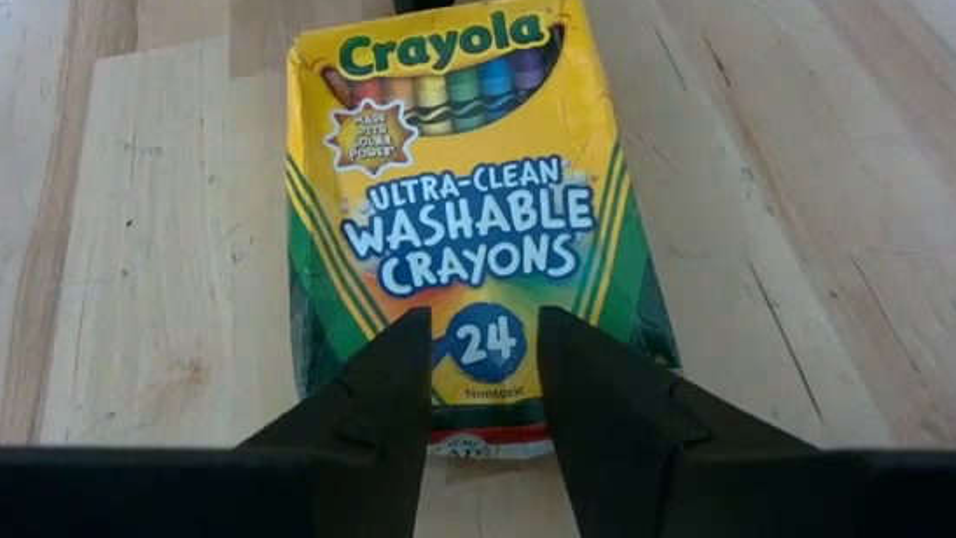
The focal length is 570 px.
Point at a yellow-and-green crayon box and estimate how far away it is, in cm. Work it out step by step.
Pixel: (464, 215)
Edges: (424, 13), (503, 457)
Size in the image = √((503 − 424)² + (457 − 13)²) = 451 px
Real size ≈ 10.4 cm
Distance = focal length × real size / size in the image = 570 × 10.4 / 451 = 13.1 cm
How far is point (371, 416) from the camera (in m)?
0.064
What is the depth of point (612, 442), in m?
0.073
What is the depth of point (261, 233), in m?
0.146
